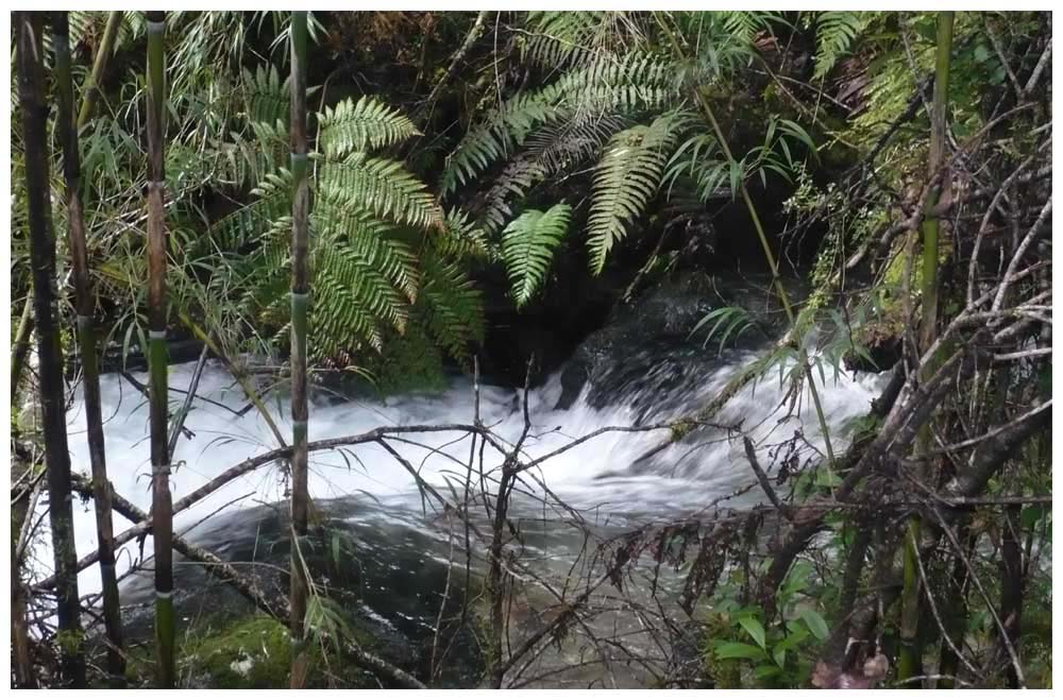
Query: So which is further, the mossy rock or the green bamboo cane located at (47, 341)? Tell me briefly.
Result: Farther: the mossy rock
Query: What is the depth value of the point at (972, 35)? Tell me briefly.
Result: Its depth is about 11.1 feet.
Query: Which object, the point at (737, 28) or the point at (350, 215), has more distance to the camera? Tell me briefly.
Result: The farther one is the point at (350, 215).
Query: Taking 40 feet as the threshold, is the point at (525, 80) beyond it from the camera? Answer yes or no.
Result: No.
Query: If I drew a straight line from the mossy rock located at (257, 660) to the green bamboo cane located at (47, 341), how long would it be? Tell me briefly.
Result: Close to 3.6 feet.
